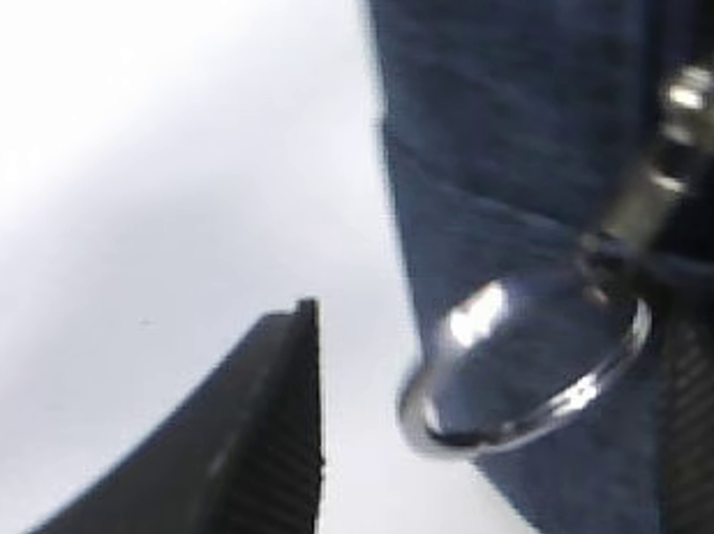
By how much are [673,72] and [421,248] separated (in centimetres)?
5.2

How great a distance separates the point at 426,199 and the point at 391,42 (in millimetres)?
21

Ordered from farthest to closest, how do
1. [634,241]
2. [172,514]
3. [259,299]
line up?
1. [259,299]
2. [634,241]
3. [172,514]

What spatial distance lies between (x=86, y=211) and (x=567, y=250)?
19.5 cm

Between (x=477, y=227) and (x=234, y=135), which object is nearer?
(x=477, y=227)

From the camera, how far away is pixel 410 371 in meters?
0.226

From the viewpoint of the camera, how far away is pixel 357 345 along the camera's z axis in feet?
0.775

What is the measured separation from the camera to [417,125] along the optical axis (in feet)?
0.412

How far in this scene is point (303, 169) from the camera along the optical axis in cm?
28.4

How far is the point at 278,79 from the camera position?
316 millimetres

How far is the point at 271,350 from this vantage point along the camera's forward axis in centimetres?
10.8

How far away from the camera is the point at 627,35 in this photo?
9.6cm

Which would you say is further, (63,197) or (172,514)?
(63,197)

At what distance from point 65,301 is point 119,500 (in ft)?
0.623

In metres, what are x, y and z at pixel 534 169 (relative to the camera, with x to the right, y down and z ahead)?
(0.018, -0.010, 0.115)

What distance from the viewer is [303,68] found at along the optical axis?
1.043 feet

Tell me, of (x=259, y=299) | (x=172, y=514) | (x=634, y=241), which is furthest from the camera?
(x=259, y=299)

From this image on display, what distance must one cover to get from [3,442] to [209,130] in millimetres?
99

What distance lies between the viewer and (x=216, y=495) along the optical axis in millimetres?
87

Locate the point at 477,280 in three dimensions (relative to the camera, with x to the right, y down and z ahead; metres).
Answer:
(0.014, 0.002, 0.135)

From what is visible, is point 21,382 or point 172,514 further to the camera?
point 21,382

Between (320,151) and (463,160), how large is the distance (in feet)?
0.548

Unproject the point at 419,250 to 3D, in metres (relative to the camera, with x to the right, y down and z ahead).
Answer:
(0.008, -0.002, 0.142)
